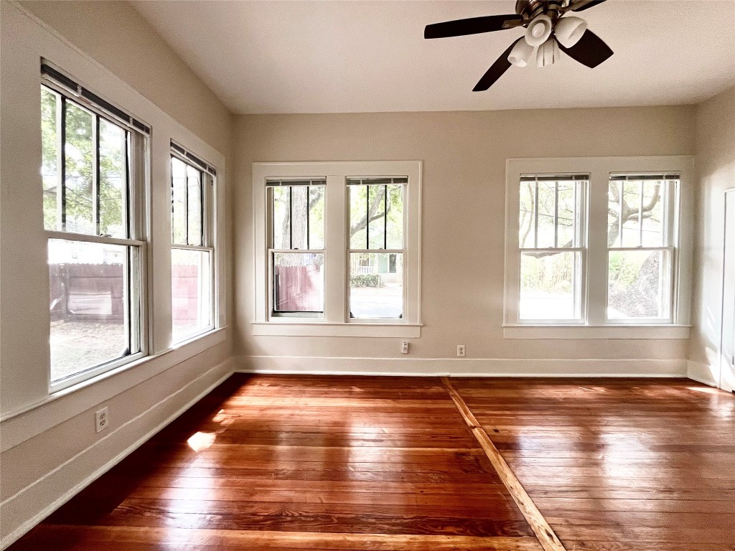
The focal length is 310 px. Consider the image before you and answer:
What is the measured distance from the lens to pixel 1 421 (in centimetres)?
124

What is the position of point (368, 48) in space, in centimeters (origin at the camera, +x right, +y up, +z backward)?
(1, 174, -235)

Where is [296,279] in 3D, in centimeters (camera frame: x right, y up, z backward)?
(-81, -5, -353)

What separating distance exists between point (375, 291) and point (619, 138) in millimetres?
3105

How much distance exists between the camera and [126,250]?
80.8 inches

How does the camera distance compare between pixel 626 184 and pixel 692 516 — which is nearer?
pixel 692 516

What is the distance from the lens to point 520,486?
5.44ft

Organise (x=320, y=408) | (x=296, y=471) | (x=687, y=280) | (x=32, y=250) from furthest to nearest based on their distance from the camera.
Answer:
1. (x=687, y=280)
2. (x=320, y=408)
3. (x=296, y=471)
4. (x=32, y=250)

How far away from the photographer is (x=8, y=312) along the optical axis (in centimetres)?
129

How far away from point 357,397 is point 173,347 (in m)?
1.58

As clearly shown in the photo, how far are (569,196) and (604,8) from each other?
70.1 inches

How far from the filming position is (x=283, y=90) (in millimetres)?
2943

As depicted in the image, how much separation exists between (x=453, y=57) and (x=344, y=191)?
1.55 metres

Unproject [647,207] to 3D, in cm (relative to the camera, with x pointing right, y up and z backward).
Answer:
(309, 75, -338)

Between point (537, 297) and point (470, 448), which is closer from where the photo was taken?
point (470, 448)

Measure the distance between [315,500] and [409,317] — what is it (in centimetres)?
211

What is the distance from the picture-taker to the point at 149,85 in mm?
2139

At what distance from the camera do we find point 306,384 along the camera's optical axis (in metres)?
3.12

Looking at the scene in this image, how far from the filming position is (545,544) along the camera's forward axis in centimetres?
132

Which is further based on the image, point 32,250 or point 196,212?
point 196,212

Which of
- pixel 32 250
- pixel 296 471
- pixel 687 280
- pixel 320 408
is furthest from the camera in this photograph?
pixel 687 280

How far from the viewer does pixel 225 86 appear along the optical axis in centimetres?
289

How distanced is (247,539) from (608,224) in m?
4.11
